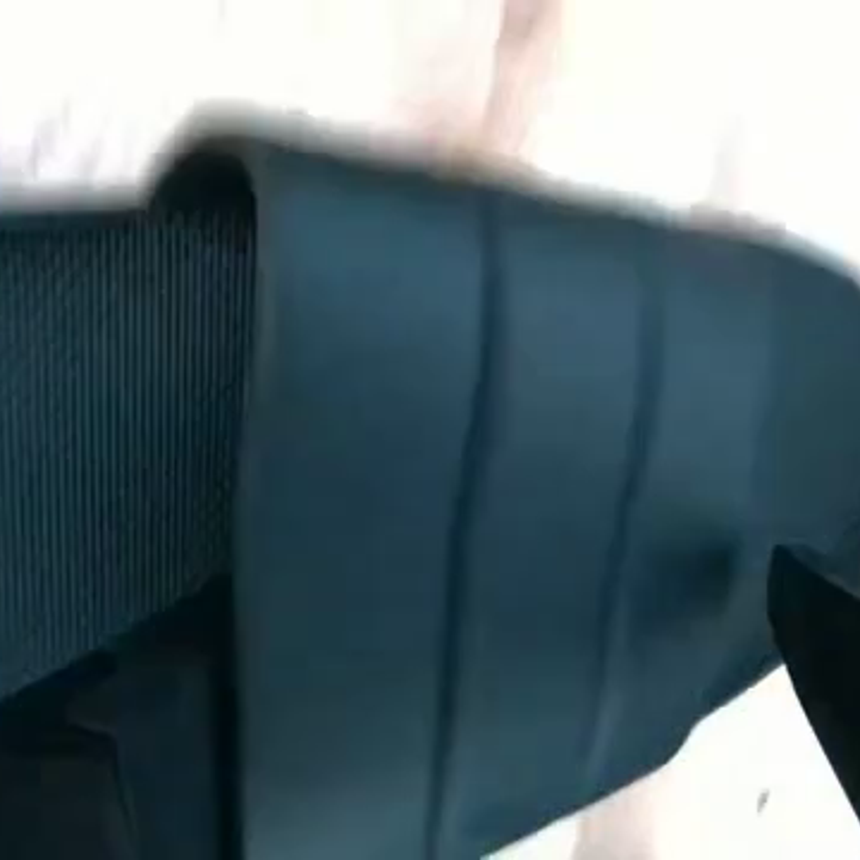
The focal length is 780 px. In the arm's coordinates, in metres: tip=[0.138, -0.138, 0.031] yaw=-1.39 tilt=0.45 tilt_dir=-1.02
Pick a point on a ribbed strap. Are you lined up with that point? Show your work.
Ribbed strap: pixel (653, 505)
Spot straight below the gripper: (527, 565)
Gap right in the image ~ 0.023 m
Gap up in the image ~ 0.006 m
Image right, in the arm's axes = (cos(yaw), sin(yaw)) = (cos(-1.39), sin(-1.39)) = (0.180, -0.984)
Image up, in the arm's axes = (-sin(yaw), cos(yaw)) = (0.984, 0.180)
Move = gap right * image right + gap up * image up = 0.023 * (0.180, -0.984) + 0.006 * (0.984, 0.180) = (0.010, -0.022) m
Goal = tip + move = (0.138, -0.138) + (0.010, -0.022) = (0.148, -0.160) m
Length of the move = sqrt(0.010**2 + (-0.022)**2) = 0.024 m
Lined up (within 0.02 m)? 0.024 >= 0.02, so no
